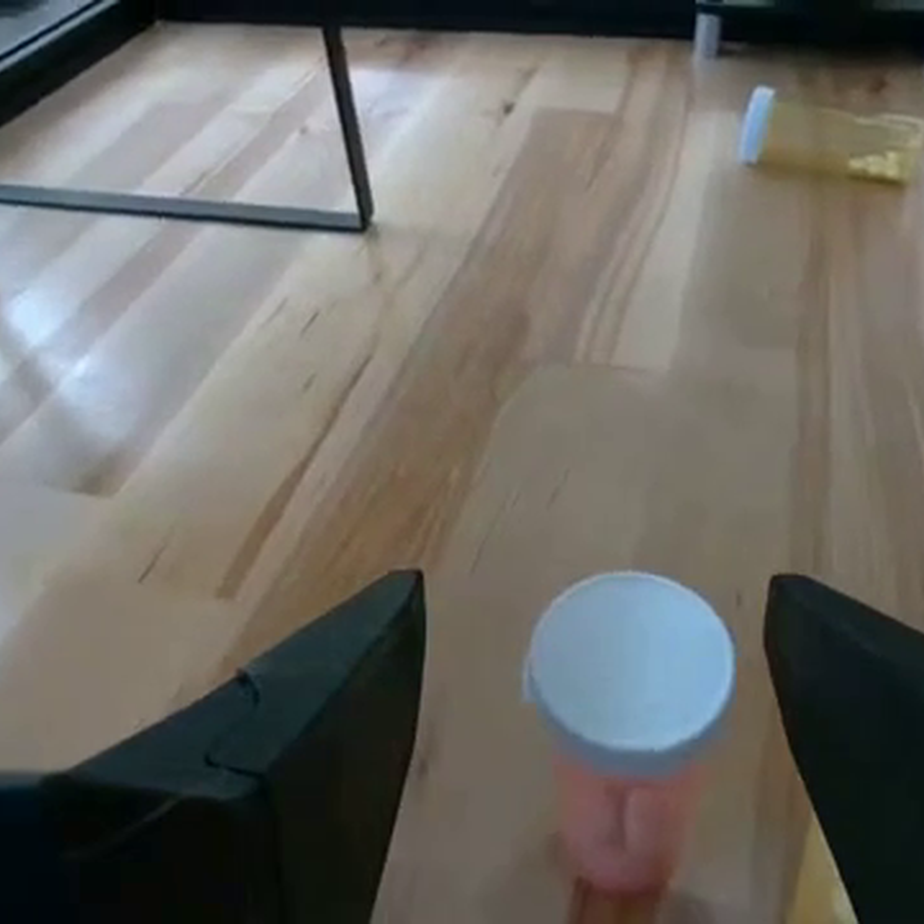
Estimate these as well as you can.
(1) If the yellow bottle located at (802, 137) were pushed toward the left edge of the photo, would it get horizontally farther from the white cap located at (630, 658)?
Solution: no
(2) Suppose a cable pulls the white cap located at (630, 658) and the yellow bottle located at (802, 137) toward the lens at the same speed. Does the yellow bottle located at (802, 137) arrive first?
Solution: no
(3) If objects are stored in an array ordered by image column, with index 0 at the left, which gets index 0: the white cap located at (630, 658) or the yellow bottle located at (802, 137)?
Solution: the white cap
